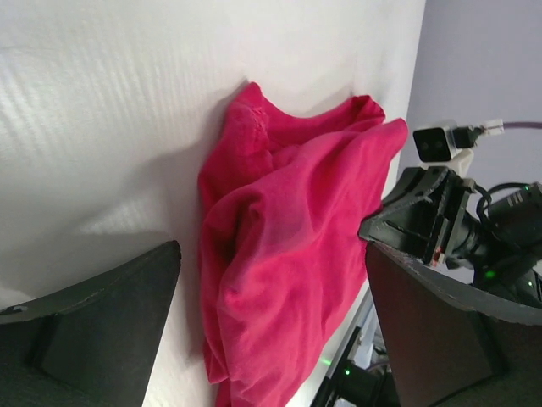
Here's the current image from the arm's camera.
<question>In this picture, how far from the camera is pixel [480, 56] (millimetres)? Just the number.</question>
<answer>514</answer>
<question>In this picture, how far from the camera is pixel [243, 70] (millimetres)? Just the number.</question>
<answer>146</answer>
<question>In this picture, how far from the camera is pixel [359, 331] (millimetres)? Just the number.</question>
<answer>608</answer>
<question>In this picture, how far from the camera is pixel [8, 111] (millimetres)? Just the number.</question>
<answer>79</answer>
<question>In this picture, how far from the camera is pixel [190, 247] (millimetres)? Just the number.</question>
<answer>148</answer>
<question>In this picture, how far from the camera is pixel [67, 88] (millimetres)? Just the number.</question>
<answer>89</answer>
